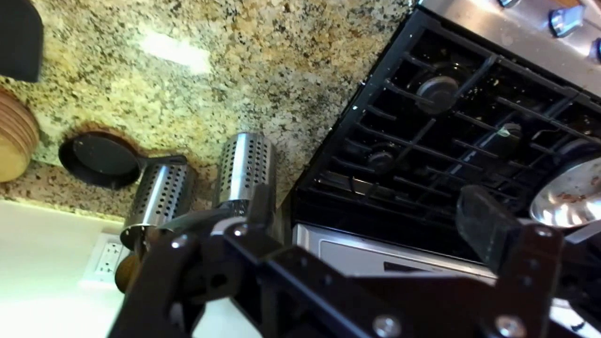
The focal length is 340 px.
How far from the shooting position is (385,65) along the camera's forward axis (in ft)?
1.992

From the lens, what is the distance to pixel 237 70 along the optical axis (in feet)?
2.019

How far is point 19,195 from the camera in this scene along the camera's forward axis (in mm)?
690

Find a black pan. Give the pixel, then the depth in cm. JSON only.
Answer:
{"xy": [101, 159], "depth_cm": 74.3}

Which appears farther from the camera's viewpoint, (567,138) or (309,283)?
(567,138)

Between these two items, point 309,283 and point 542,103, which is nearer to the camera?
point 309,283

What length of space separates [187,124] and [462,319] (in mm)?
685

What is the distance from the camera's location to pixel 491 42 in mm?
579

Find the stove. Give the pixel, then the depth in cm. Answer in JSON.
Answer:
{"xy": [422, 141], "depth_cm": 73.8}

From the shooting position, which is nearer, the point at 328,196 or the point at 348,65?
the point at 348,65

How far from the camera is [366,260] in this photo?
0.778 m

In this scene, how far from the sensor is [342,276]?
88 mm

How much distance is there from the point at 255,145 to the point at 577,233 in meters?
0.973

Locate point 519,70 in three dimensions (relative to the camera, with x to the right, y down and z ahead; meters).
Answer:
(0.390, -0.179, 0.619)

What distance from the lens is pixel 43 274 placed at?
63.4 centimetres

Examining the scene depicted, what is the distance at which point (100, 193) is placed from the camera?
76.2 centimetres

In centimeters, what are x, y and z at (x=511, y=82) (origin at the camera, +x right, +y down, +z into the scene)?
(39.3, -16.4, 65.0)

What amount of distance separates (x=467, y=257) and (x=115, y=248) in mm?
871

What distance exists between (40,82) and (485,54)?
789mm
